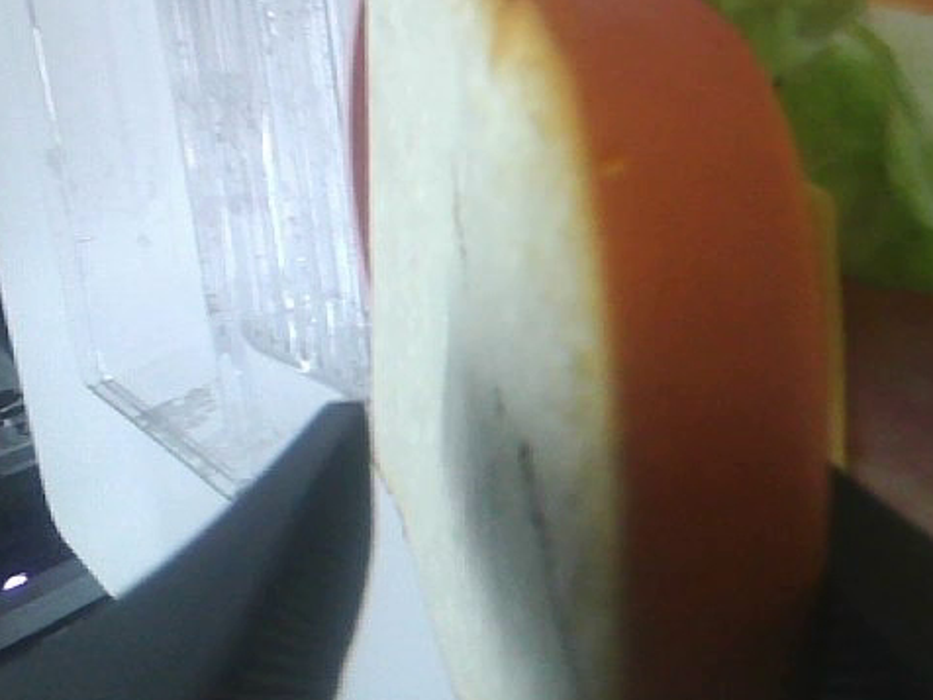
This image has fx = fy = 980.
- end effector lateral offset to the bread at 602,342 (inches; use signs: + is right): 0.2
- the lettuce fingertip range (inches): 2.3
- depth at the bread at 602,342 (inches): 2.9
